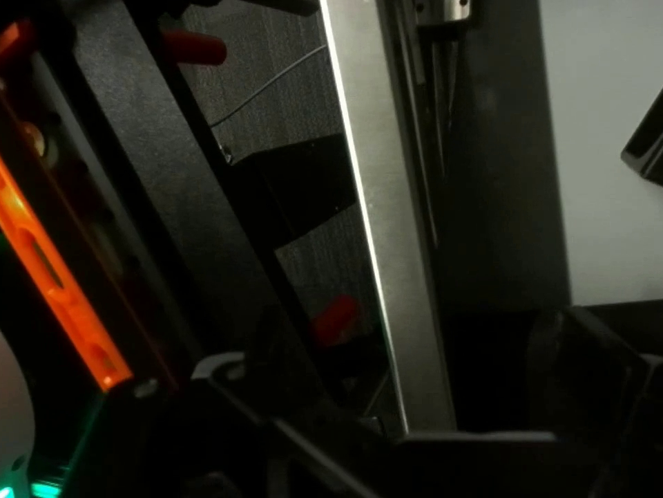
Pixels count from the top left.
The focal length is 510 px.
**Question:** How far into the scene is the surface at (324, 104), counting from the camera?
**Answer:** 104.8 centimetres.

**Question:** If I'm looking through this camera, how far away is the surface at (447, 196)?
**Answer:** 21.2 centimetres.

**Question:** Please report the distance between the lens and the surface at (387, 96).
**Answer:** 14.4 centimetres.

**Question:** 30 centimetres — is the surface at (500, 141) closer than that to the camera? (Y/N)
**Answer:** Y.

